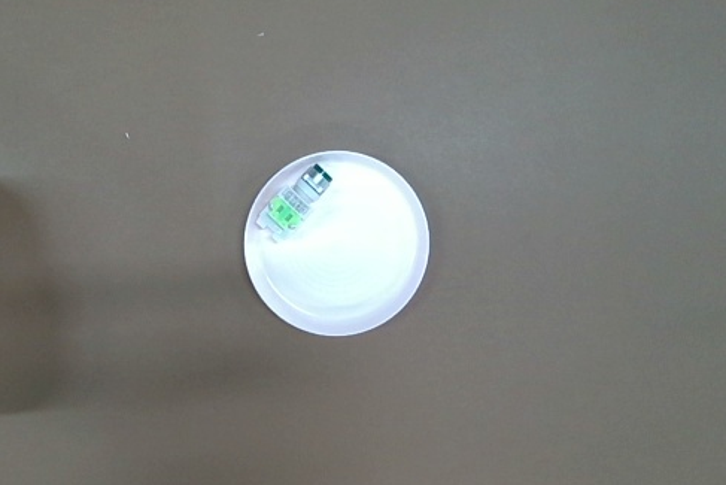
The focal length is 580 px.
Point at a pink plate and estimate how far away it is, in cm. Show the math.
Position in the image: (361, 276)
Edge pixels: (270, 310), (402, 178)
Apparent size = sqrt((402 - 270)**2 + (310 - 178)**2) = 187 px
True size ~ 18.7 cm
Depth = focal length * true size / apparent size = 580 * 18.7 / 187 = 58.0 cm
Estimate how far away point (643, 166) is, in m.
0.56
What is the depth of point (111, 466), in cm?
65.5
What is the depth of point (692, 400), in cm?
59.9
